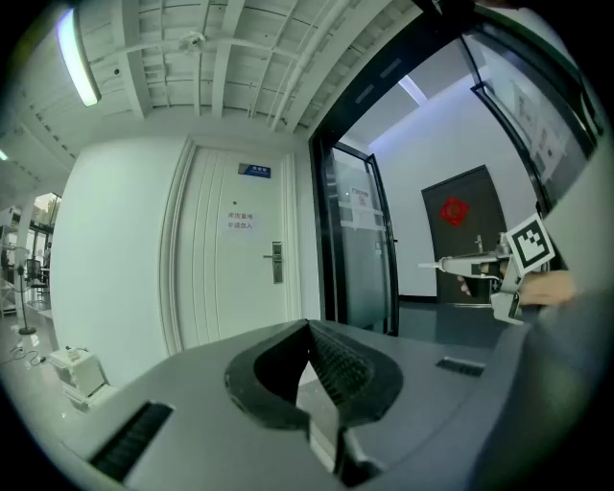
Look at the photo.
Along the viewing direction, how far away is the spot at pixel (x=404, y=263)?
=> 3.85 m
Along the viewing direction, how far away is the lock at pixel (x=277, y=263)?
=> 1.16 m
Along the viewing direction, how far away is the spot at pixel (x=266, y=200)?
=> 1.23 m
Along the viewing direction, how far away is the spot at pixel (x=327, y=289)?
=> 1.20 m
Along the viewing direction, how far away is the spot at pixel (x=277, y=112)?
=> 1.24 m
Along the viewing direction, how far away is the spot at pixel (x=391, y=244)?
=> 1.57 m
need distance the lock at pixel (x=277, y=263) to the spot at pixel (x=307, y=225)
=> 0.45 m
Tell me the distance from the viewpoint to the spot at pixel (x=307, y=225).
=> 1.35 m
